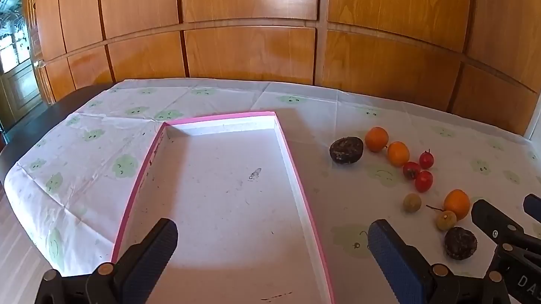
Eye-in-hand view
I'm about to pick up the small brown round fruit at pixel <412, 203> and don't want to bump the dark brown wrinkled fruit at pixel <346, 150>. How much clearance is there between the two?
around 8.7 cm
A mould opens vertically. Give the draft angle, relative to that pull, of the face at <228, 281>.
around 90°
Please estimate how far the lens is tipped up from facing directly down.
around 52°
